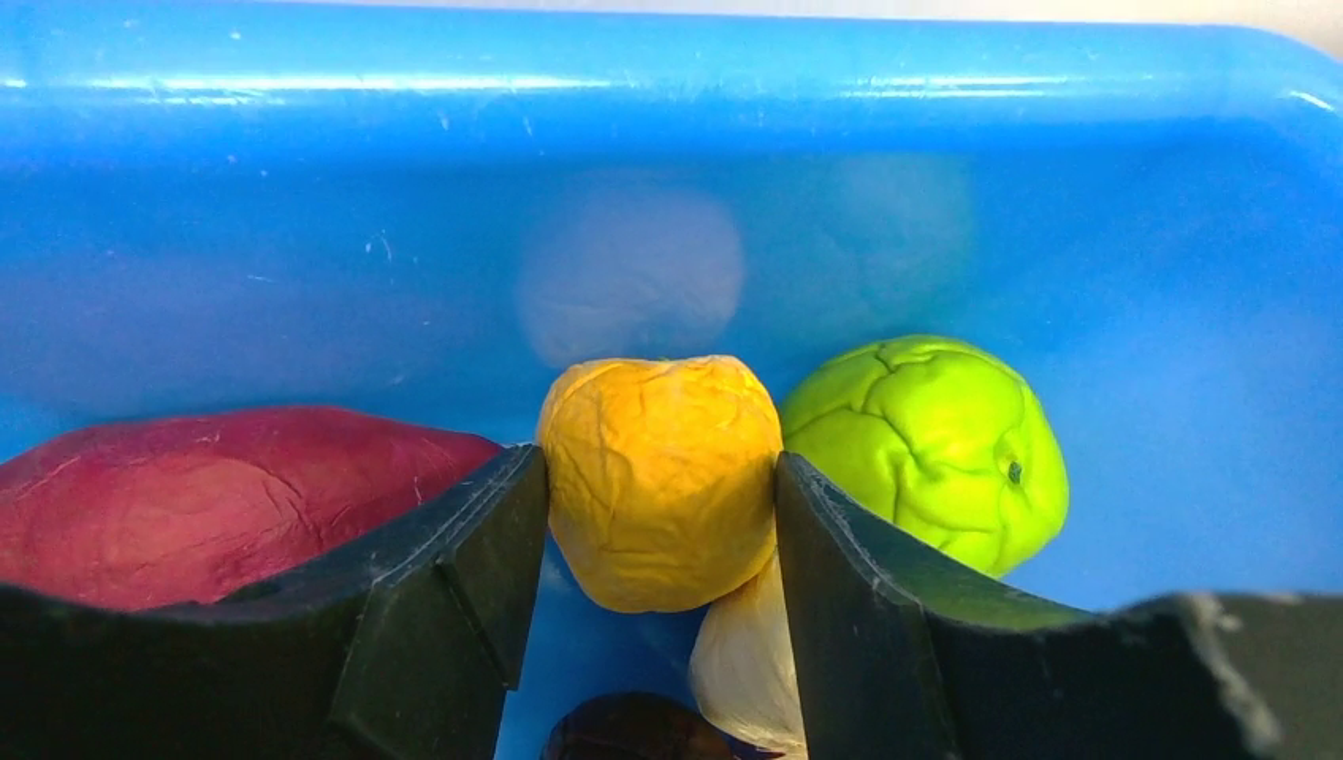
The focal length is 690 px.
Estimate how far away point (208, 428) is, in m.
0.13
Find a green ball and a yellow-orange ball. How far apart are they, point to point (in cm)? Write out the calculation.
Green ball: pixel (930, 447), depth: about 14.7 cm
Yellow-orange ball: pixel (661, 480), depth: about 13.0 cm
Gap across the image: about 5.7 cm
Depth gap = 14.7 - 13.0 = 1.7 cm
Distance = sqrt(gap across the image^2 + depth gap^2) = sqrt(5.7^2 + 1.7^2) = 5.9 cm
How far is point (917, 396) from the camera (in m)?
0.15
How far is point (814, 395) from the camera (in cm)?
16.5
